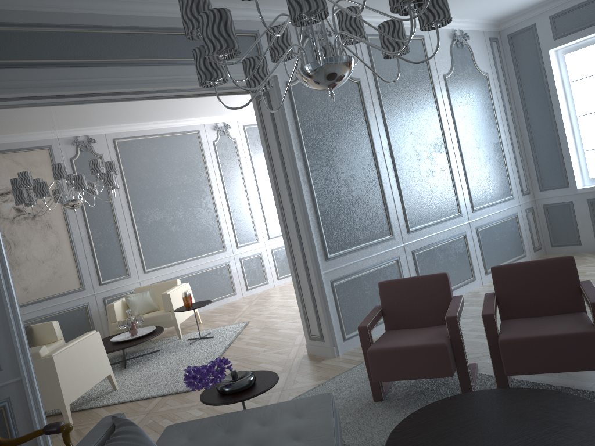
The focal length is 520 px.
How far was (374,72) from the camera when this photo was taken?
2143mm

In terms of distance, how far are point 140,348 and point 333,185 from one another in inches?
123

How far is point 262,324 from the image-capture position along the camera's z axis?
18.7 feet

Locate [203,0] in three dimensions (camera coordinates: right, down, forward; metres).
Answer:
(-0.33, -0.75, 1.80)

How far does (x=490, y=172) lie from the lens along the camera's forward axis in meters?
5.57

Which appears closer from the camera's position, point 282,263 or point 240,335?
point 240,335

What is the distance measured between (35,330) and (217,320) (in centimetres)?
204

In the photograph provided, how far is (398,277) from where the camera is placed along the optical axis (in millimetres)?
4532

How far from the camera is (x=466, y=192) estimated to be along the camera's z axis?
5269 millimetres

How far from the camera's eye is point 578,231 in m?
5.72

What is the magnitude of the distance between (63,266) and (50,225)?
0.52 m

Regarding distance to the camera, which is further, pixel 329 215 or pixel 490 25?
pixel 490 25

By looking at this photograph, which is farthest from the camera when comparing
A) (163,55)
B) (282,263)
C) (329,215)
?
(282,263)

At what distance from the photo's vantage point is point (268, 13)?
3969 millimetres

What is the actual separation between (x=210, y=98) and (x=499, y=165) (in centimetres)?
354

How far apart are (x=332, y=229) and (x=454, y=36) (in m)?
2.69

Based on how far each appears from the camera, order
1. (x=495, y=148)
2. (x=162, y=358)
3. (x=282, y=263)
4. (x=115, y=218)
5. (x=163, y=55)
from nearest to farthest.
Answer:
1. (x=163, y=55)
2. (x=162, y=358)
3. (x=495, y=148)
4. (x=115, y=218)
5. (x=282, y=263)

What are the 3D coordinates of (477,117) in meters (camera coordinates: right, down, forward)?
(1.93, -1.03, 5.53)

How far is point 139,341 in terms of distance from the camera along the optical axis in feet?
16.6

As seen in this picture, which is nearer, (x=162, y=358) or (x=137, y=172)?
(x=162, y=358)

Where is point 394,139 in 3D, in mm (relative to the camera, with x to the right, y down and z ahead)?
(882, -678, 4698)

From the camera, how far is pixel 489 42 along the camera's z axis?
19.1 feet

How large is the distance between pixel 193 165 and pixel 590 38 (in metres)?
5.17
